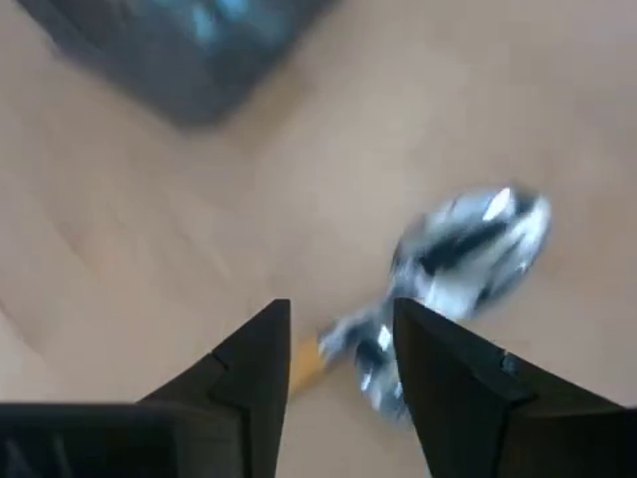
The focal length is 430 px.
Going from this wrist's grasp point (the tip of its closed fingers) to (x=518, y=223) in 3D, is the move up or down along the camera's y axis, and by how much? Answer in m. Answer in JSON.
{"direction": "up", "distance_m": 0.025}

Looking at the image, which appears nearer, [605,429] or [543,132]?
[605,429]

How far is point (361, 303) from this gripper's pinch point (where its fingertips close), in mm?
77

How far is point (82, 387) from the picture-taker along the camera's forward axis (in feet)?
0.653

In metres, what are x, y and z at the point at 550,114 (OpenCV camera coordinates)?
(0.097, -0.052, 0.184)

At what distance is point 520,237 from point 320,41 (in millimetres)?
127

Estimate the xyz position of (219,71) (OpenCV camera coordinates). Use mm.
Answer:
(-49, -83, 212)

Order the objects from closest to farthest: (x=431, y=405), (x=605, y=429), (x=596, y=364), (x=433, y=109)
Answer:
1. (x=605, y=429)
2. (x=431, y=405)
3. (x=596, y=364)
4. (x=433, y=109)

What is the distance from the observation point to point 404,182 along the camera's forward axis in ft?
0.623

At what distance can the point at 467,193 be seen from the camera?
185 mm

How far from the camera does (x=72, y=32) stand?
0.750 feet

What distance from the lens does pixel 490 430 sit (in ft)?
0.208

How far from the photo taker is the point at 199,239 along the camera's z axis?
0.660ft

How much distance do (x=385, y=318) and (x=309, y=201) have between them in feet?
0.201

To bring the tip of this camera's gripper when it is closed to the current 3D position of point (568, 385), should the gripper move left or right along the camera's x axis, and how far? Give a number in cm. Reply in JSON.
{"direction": "right", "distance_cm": 3.1}

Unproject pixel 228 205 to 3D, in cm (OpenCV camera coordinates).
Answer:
(-4.2, -1.6, 20.1)

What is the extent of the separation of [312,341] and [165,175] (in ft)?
0.353

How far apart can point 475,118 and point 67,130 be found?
0.671 feet

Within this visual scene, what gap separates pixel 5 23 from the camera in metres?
0.240

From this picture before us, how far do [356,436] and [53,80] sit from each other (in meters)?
0.238

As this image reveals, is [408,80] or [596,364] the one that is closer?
[596,364]

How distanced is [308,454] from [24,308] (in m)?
0.158

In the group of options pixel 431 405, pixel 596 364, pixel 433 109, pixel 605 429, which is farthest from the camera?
pixel 433 109

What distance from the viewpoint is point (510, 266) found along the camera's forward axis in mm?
166

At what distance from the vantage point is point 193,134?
21.0 cm

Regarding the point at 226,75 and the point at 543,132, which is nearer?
the point at 543,132

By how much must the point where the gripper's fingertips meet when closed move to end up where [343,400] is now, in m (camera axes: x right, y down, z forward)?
(0.004, 0.048, 0.070)
